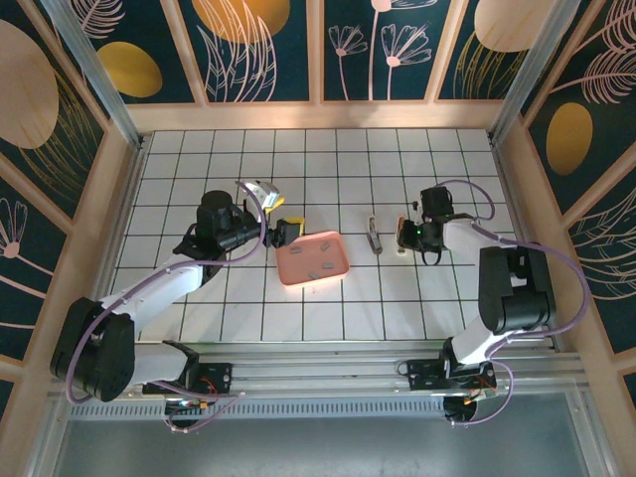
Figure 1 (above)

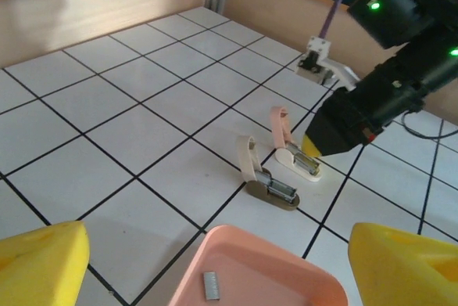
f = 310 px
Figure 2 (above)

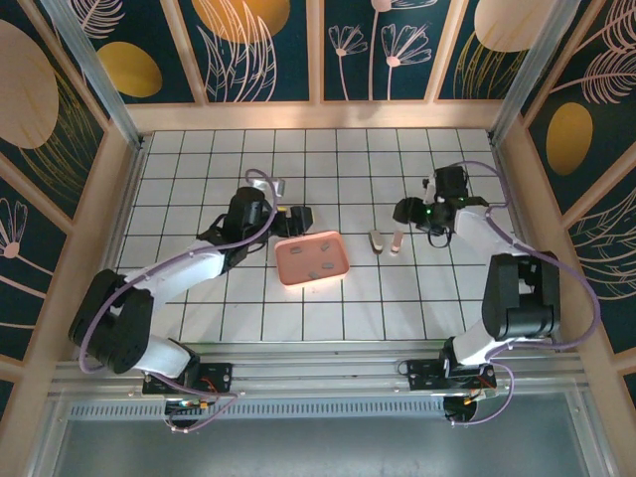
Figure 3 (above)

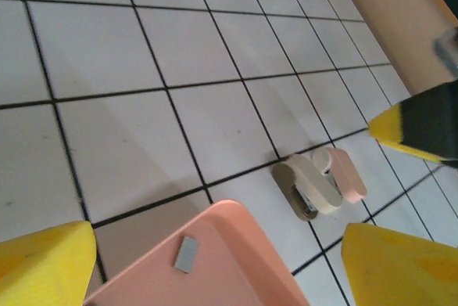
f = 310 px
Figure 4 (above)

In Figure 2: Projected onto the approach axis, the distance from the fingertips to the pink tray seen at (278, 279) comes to 130 mm.
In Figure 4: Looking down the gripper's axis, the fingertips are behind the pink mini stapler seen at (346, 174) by 204 mm.
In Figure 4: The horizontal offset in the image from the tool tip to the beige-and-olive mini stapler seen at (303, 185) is 84 mm to the right.
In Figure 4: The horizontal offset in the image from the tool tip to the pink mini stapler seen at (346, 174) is 139 mm to the right.
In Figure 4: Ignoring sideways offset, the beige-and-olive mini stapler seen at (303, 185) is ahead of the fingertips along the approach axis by 172 mm.
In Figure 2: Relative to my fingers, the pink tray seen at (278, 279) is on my right.
